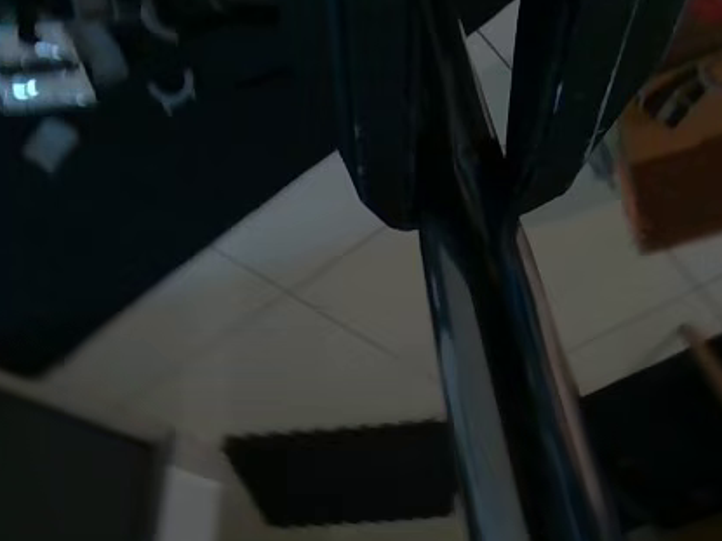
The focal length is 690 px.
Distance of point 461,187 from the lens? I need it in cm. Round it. 9 cm.
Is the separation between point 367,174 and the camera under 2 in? Nope.
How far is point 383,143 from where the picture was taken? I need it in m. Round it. 0.08 m.
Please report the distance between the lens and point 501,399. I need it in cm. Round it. 8 cm.
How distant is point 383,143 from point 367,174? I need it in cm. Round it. 1 cm.
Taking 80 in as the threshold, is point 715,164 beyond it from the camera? Nope.
